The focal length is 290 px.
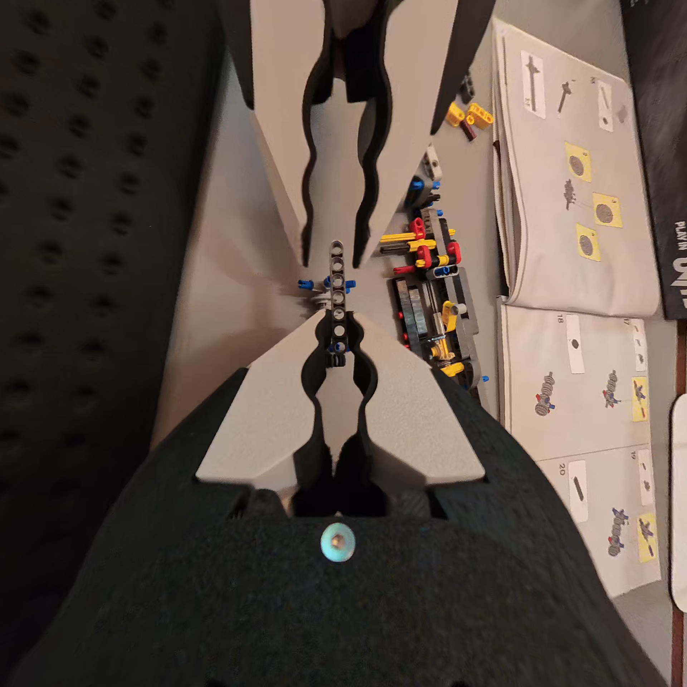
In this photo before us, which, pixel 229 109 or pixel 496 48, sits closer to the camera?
pixel 229 109

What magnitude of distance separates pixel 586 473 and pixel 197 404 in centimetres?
33.3

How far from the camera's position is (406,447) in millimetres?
70

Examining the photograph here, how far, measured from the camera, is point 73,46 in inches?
5.54

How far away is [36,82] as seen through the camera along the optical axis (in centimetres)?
13.5

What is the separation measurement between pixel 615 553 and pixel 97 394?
1.413 ft

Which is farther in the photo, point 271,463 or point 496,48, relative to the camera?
point 496,48

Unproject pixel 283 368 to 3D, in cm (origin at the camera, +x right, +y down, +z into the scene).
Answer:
(-2.0, 0.8, 9.5)

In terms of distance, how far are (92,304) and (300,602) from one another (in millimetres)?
160

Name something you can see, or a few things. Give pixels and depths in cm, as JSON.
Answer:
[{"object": "partly built chassis", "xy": [431, 297], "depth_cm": 21.6}, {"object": "open instruction booklet", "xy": [572, 223], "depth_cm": 26.4}, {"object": "grey beam", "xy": [337, 293], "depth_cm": 14.8}]

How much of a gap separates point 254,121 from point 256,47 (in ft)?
0.07

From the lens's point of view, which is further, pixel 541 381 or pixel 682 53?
pixel 682 53

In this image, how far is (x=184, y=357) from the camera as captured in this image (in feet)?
0.55

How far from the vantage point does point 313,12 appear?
0.10m

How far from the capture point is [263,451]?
6.9cm

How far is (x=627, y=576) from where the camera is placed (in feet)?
0.90

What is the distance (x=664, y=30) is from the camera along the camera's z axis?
0.29 m

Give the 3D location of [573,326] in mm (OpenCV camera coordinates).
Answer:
(213, -16, 267)
